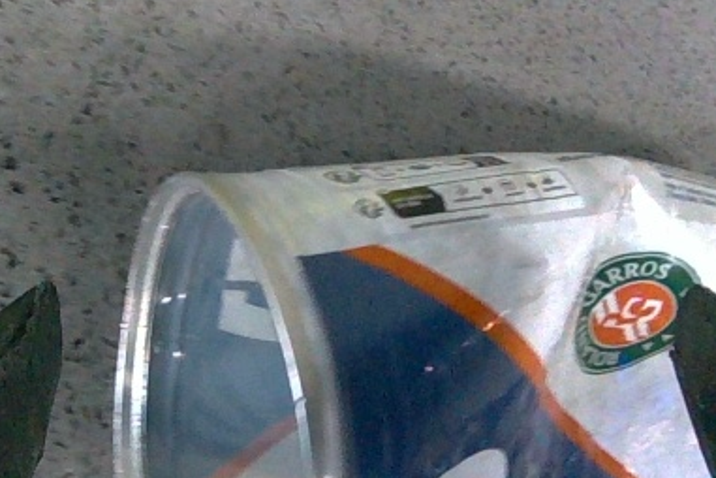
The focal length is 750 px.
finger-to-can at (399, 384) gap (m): 0.012
